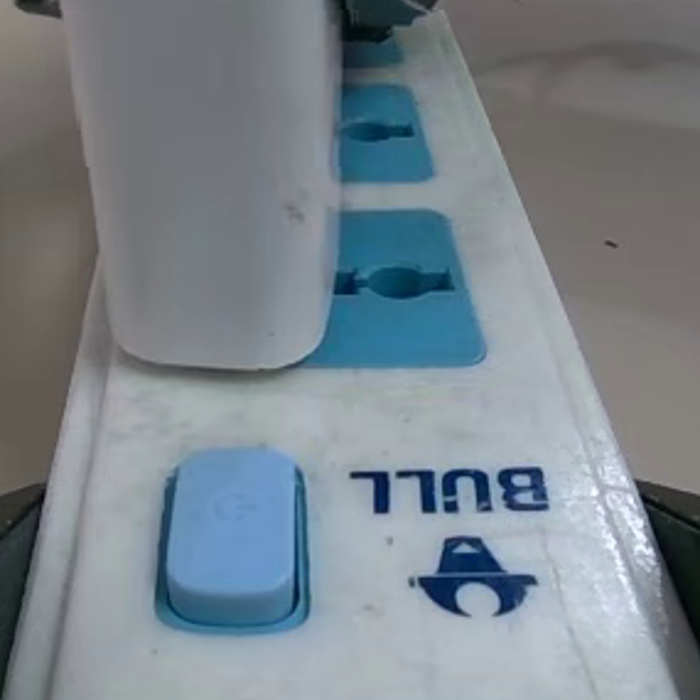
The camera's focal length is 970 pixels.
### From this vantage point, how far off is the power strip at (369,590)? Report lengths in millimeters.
82 mm from the camera.

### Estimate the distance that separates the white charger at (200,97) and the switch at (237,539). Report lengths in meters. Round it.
0.04 m

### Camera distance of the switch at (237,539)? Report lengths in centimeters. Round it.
I'd say 8 cm.

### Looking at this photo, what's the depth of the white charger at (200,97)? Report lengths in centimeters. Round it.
Depth: 8 cm.

